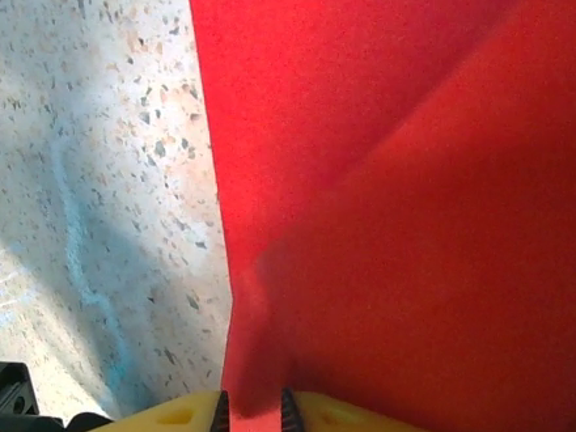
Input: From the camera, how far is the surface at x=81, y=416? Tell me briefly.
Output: The z-distance from the camera to the surface at x=81, y=416 is 0.136 metres.
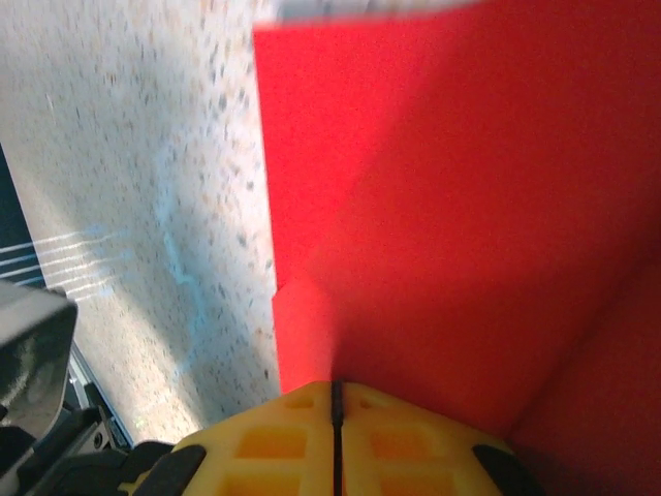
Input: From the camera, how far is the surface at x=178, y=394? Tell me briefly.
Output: The z-distance from the camera to the surface at x=178, y=394 is 0.206 metres.
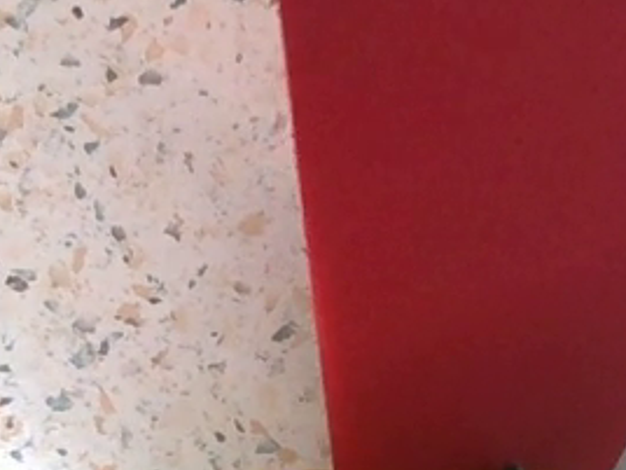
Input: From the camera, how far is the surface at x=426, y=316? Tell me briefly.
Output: The z-distance from the camera to the surface at x=426, y=316 is 0.103 metres.
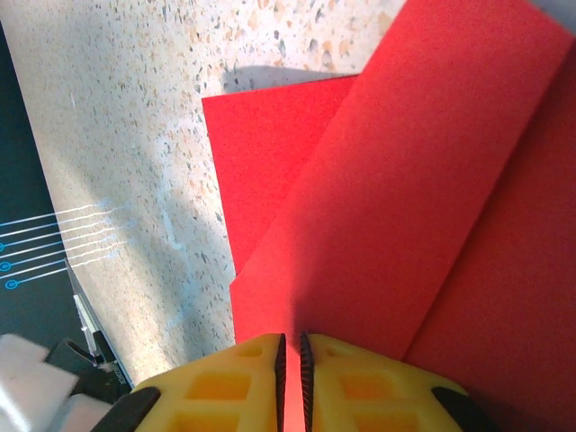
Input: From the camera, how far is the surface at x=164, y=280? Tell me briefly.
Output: The z-distance from the camera to the surface at x=164, y=280 is 0.192 metres.
